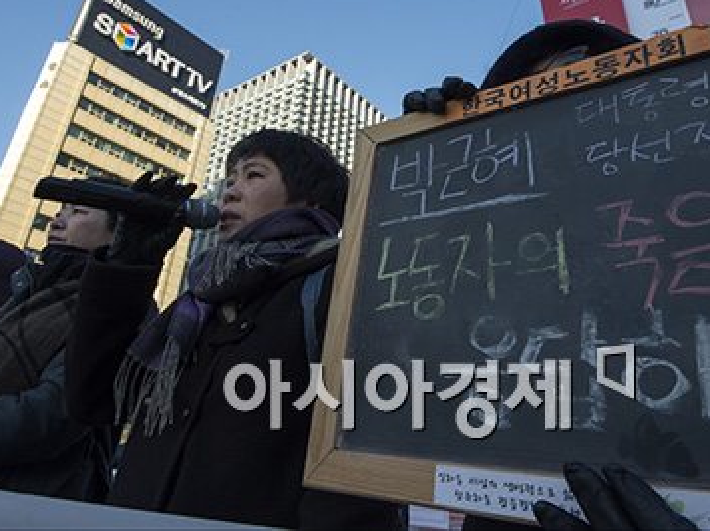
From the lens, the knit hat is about 882 millimetres away.
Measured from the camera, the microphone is 792 millimetres away.
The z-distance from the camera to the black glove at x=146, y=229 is 835 millimetres.
